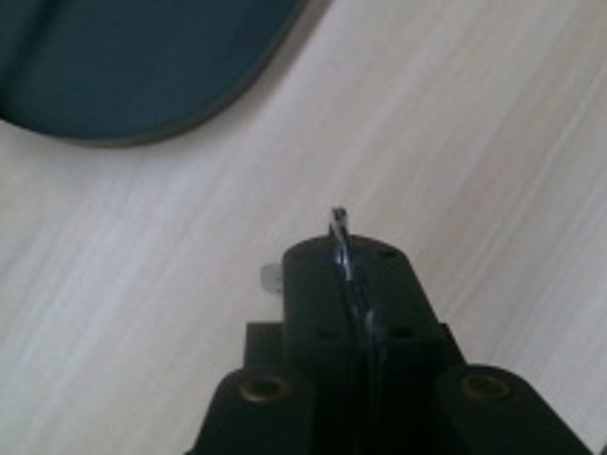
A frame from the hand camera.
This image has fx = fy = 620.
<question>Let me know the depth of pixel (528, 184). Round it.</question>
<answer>25 cm</answer>
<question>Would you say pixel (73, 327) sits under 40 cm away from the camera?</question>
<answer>yes</answer>
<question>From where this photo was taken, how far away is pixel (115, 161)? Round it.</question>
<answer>24 cm</answer>
